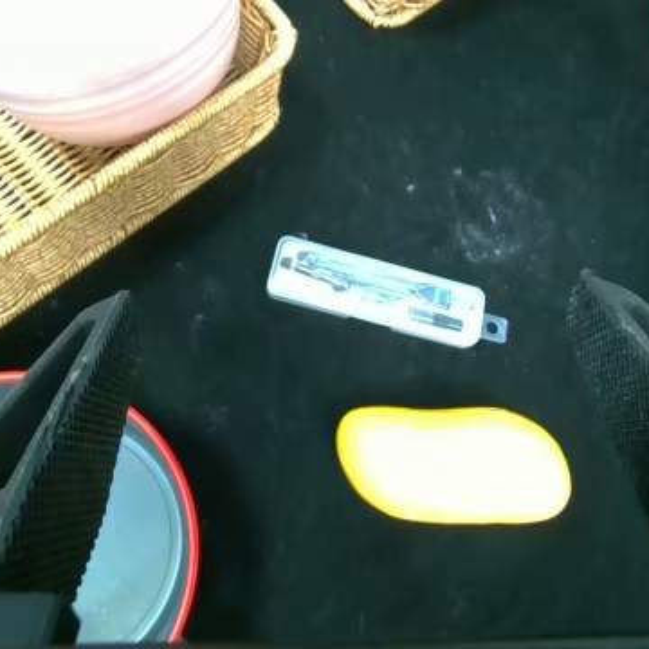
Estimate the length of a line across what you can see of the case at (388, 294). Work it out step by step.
Actual size ≈ 3.8 cm
Endpoints: (380, 326), (397, 265)
Size in pixels = √((397 − 380)² + (326 − 265)²) = 63 px
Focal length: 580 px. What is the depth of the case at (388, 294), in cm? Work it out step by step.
Depth = focal length × actual size / size in pixels = 580 × 3.8 / 63 = 35.0 cm
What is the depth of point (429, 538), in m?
0.308
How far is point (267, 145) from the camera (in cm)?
36.2
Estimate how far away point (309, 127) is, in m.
0.371
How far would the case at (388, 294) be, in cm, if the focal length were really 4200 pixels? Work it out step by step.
Depth = focal length × actual size / size in pixels = 4200 × 3.8 / 63 = 253.3 cm
